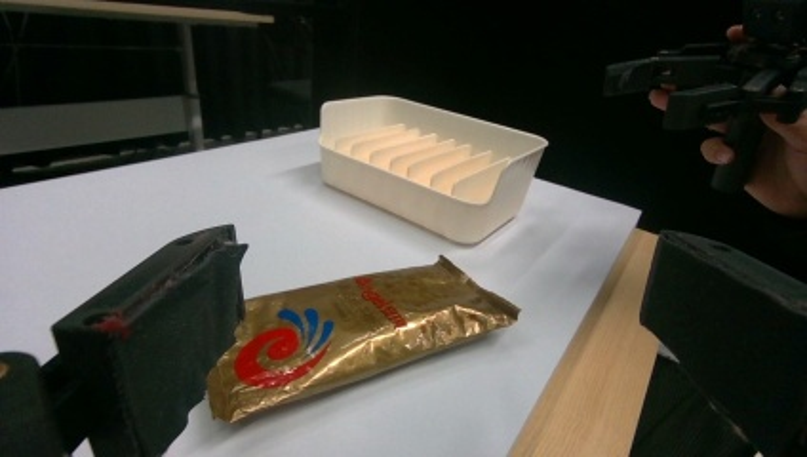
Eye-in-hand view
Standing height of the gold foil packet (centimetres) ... 2.8
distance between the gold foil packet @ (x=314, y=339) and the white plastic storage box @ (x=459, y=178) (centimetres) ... 24.9
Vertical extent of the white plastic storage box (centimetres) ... 8.9
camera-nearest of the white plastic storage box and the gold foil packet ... gold foil packet
